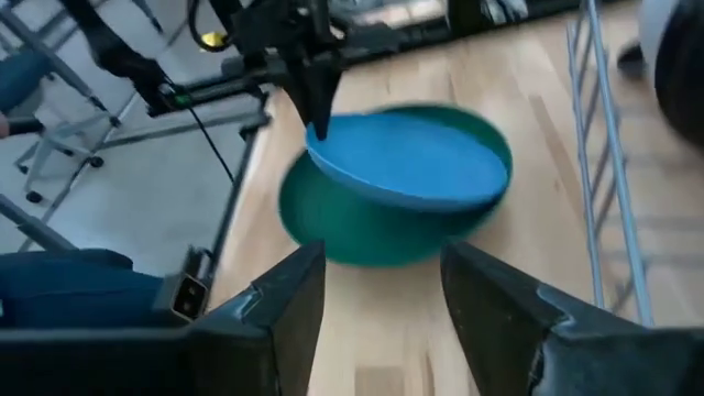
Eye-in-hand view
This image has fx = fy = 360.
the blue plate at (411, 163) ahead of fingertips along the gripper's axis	29.0 centimetres.
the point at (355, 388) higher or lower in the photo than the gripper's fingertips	Lower.
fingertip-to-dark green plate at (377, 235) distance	27.5 centimetres.
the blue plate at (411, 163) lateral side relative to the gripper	Right.
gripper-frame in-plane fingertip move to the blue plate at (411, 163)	Right: 5.6 centimetres, down: 4.7 centimetres.
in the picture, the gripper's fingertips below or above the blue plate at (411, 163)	Below.
